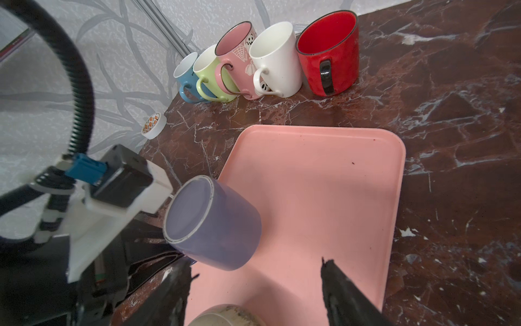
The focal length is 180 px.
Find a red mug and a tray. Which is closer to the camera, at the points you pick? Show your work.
Red mug: at (328, 40), depth ≈ 31.3 cm
Tray: at (319, 178), depth ≈ 26.5 cm
Comparison: 26.5 < 31.3
Closer: tray
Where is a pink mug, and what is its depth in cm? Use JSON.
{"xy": [239, 67], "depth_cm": 35.7}
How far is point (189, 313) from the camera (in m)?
0.27
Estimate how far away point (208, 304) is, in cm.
26.1
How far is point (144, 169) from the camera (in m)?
0.13
